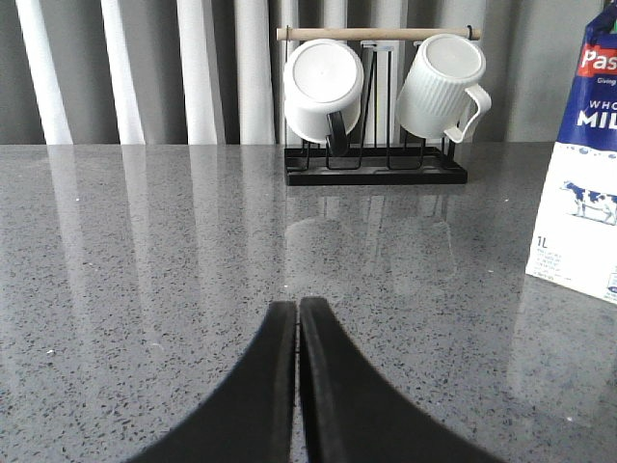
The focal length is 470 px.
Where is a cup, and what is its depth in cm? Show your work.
Location: (448, 67)
Edges: (408, 73), (489, 107)
Size in pixels = √((489 - 408)² + (107 - 73)²) = 88 px
Physical size ≈ 10.0 cm
Depth = focal length · physical size / size in pixels = 470 · 10.0 / 88 = 53.4 cm
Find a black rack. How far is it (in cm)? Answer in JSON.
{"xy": [416, 163], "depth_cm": 64.7}
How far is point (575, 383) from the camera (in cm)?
26.5
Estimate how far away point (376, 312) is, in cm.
32.6
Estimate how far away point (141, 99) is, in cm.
72.0
